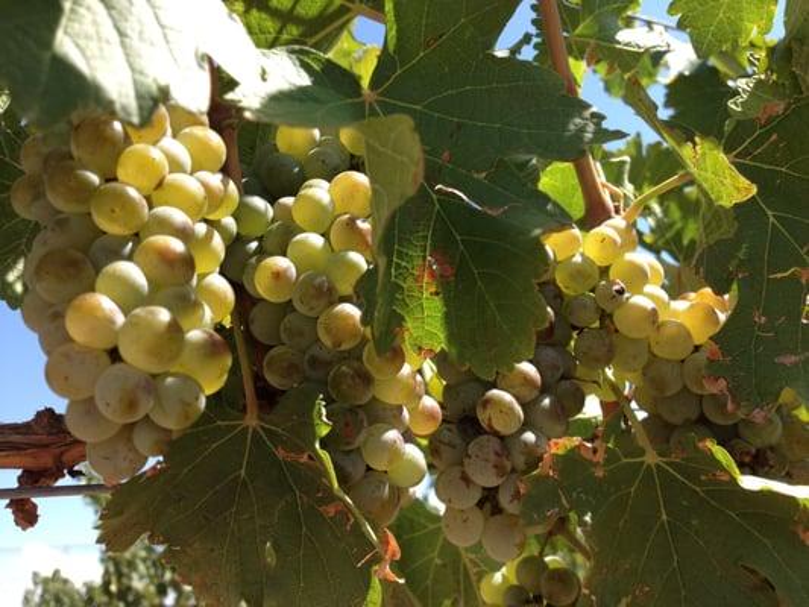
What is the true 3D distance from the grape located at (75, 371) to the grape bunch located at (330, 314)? Estimated: 9 cm.
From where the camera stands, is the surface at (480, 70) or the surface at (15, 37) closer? The surface at (15, 37) is nearer the lens.
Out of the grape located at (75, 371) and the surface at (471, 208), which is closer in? Pretty sure it's the grape located at (75, 371).
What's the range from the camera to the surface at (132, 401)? Roughly 40 cm from the viewpoint.
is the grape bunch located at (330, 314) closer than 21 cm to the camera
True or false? false
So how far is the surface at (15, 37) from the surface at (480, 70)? It's about 17 cm.
